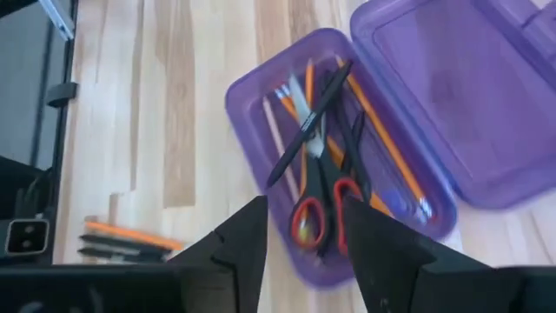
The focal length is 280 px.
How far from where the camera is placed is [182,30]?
386 mm

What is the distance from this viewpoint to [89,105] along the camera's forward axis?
1.375 feet

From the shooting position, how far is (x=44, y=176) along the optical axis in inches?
16.20

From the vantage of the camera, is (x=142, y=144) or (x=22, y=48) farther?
(x=22, y=48)

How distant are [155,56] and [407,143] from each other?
34.6 centimetres

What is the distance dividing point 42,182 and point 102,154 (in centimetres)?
10.6

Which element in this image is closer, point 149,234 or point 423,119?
point 423,119

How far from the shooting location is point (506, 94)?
0.245 m

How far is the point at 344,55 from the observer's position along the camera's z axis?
0.295 metres

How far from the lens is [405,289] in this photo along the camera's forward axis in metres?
0.063

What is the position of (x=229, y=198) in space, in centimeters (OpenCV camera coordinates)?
(-5.4, 4.5, 31.4)

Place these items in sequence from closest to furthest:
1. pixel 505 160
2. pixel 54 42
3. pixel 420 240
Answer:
pixel 420 240 < pixel 505 160 < pixel 54 42

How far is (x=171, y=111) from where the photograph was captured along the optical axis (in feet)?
1.196

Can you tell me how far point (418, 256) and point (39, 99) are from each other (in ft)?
1.959

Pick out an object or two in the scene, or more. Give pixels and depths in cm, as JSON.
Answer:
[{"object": "black pen", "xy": [310, 121], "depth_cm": 26.9}]

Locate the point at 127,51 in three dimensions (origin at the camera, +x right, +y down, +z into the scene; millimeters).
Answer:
(-224, -157, 414)

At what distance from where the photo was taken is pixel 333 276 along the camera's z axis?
0.234 m

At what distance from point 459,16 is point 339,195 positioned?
208 mm
